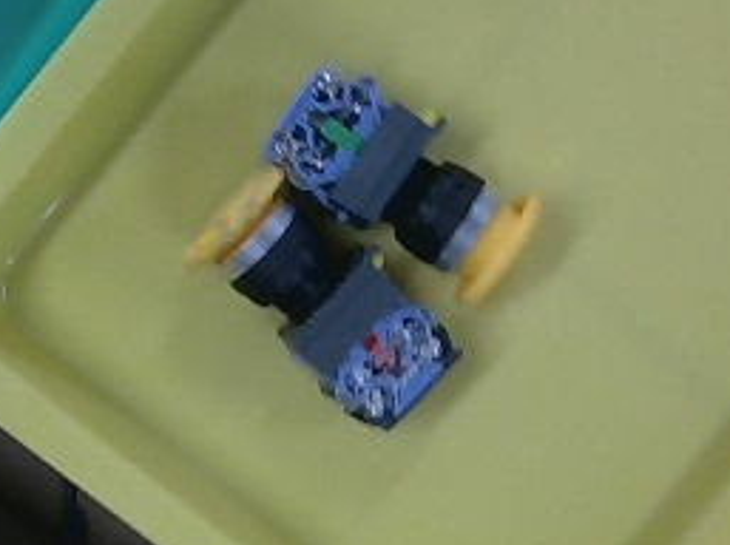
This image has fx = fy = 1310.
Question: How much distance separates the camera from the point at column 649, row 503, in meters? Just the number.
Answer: 0.408

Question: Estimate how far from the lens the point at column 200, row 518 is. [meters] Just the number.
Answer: 0.365

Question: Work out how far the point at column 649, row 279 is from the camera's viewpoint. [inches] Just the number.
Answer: 16.1

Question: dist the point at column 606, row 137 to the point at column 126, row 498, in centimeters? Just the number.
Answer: 17.8

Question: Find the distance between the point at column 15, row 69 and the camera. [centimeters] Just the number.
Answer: 37.0

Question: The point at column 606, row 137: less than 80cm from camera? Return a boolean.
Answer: True

